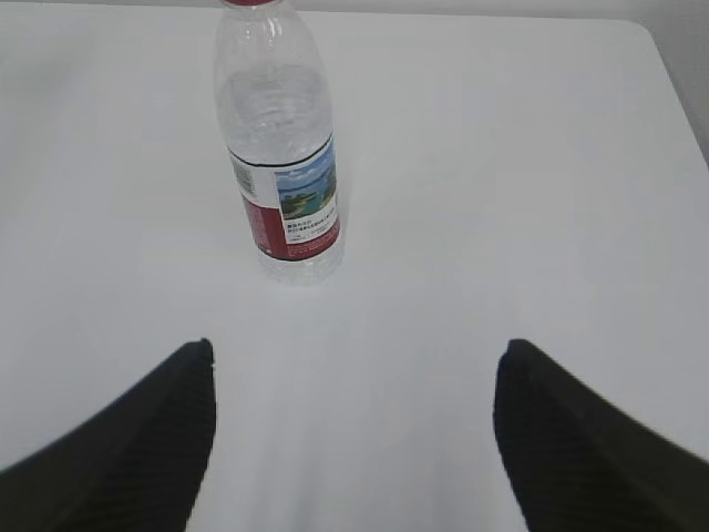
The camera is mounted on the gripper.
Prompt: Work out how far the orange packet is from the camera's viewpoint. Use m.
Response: Not in the image.

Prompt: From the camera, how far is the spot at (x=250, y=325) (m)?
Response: ~0.374 metres.

